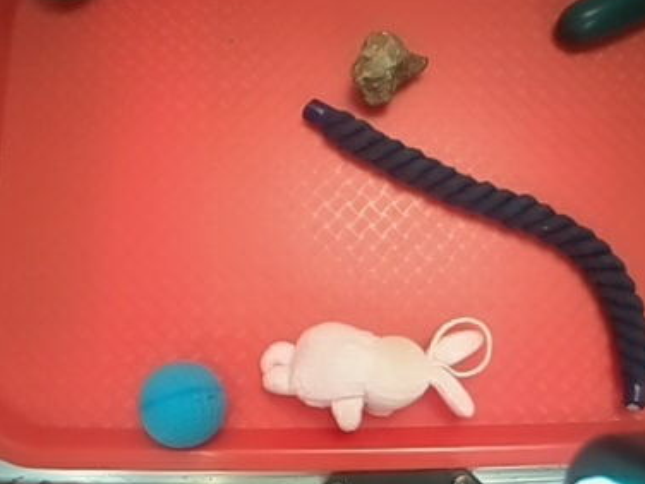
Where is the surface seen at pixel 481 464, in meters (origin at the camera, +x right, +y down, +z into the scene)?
(0.075, 0.104, 0.255)

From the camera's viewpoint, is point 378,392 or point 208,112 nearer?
point 378,392

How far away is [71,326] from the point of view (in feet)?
0.95

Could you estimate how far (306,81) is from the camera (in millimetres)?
304

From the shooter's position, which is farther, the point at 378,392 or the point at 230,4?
the point at 230,4

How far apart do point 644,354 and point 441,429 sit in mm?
105

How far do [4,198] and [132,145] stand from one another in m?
0.07

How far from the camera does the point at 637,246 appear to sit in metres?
0.28

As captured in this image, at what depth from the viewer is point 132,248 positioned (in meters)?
0.29

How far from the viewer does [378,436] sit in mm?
264

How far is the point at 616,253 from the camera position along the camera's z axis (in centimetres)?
28.0

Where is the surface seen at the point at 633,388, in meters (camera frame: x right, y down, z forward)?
(0.151, 0.070, 0.259)

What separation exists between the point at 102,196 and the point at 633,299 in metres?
0.27

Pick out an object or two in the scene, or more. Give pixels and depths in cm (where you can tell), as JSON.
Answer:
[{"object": "red tray", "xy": [141, 179], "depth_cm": 30.0}, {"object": "blue rope", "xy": [505, 208]}]

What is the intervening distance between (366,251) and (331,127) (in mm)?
65

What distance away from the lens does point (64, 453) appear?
0.887 ft

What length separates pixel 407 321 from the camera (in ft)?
0.92
